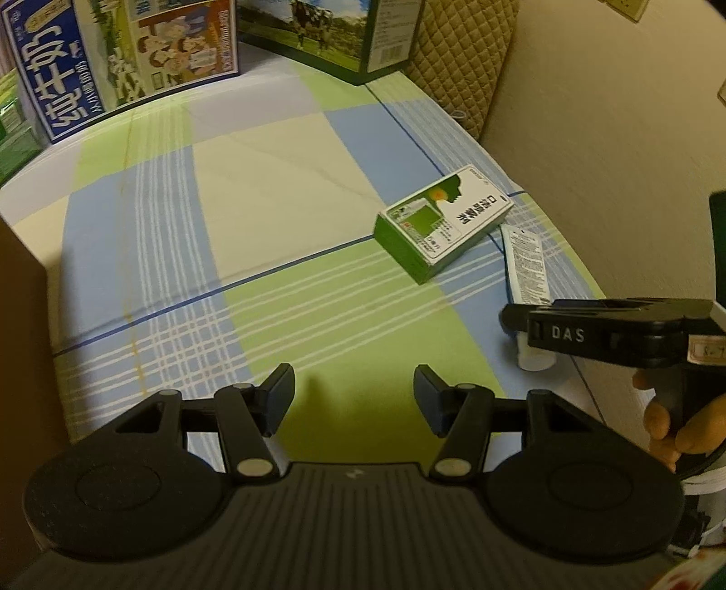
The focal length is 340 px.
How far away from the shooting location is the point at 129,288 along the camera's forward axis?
218 millimetres

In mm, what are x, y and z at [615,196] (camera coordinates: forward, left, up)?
(587, -599, 211)

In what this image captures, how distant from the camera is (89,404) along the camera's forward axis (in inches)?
6.85

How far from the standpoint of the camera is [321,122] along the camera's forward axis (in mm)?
332

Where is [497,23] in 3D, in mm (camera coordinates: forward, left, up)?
(520, -311, 578)

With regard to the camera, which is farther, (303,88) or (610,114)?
(610,114)

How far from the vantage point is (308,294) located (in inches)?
9.38

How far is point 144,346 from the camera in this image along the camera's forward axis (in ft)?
0.664

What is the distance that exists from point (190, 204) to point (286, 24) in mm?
309

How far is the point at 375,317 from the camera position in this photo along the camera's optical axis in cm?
23.7

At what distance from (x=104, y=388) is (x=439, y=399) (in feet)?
0.718

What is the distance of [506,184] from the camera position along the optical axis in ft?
1.073

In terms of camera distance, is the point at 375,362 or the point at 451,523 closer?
the point at 451,523

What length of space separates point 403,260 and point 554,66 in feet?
2.385

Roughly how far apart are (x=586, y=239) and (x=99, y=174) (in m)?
0.961

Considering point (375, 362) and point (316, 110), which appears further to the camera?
point (316, 110)

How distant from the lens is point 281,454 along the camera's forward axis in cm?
18.6

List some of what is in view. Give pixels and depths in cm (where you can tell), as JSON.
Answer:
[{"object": "tube", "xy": [526, 263], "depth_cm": 26.7}, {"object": "brown board", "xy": [17, 317]}, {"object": "box", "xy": [445, 218], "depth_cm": 25.1}, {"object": "dark green carton", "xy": [327, 36], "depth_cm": 33.6}]
